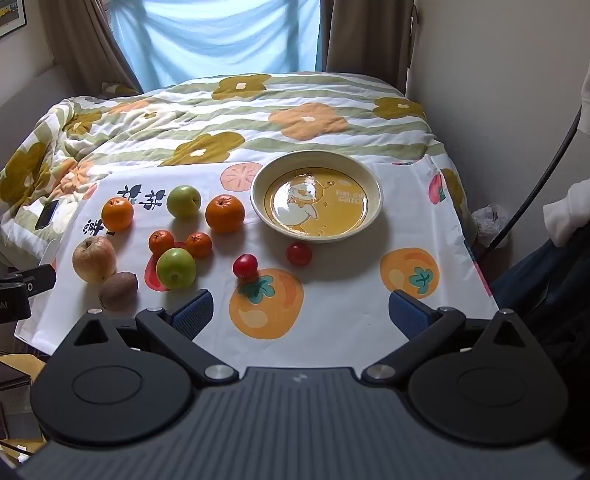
**What's the z-distance of the brown kiwi from the camera (inches)? Round it. Just the number.**
12

**Wider than 1.7 in? I mean the cherry tomato located at (298, 252). (yes/no)**
no

**Estimate how far from the lens the cherry tomato located at (298, 252) is. (Unit: inches) Round it. Just the number.**
14

